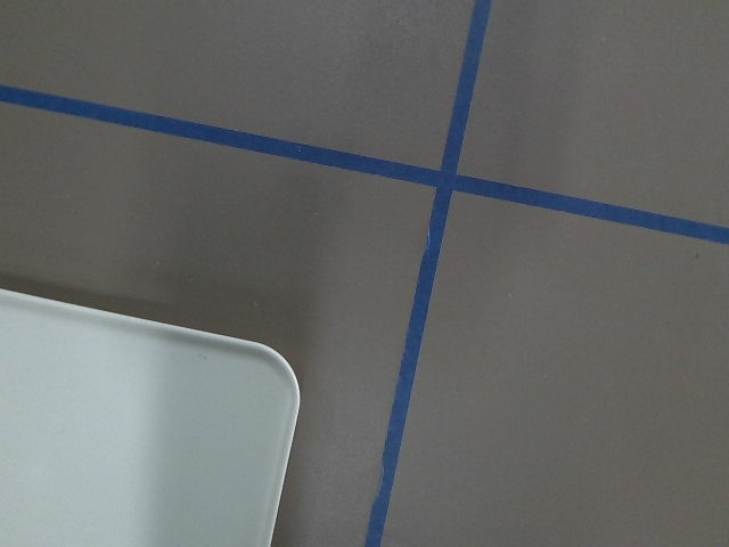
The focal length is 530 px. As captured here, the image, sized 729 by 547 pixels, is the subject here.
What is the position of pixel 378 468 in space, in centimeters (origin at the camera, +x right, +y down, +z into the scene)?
(0.9, 12.5, 33.4)

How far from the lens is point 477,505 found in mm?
335

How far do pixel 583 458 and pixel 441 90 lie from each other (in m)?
0.250

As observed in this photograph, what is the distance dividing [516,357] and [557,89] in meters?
0.170

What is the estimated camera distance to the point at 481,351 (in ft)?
1.091

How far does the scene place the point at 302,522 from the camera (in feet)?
1.096

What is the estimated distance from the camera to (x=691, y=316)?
33.3cm

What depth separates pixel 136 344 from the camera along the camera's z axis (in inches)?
12.83

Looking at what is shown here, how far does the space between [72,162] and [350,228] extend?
17.8 cm

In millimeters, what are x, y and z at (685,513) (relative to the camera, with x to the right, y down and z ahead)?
(207, 156, 337)

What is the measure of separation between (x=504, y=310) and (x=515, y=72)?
149 mm

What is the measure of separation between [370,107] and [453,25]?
0.072 m

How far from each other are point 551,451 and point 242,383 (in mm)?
201

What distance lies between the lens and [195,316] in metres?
0.330

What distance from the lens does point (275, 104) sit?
0.327m

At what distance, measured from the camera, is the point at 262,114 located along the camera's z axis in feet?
1.072

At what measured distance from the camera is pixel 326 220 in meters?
0.329

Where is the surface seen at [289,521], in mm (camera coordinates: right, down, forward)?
(-48, 159, 334)
